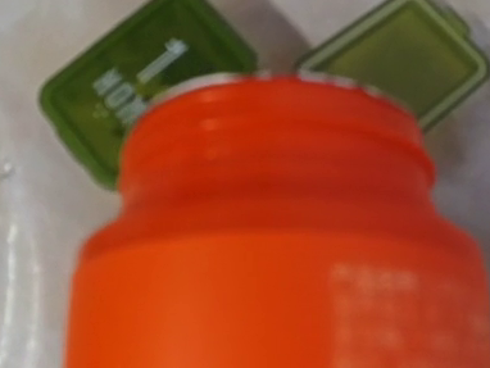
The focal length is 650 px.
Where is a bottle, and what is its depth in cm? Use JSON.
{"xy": [280, 309], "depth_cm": 5.5}
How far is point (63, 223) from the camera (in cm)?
14.8
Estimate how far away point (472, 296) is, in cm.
6.5
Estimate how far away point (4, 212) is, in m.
0.149
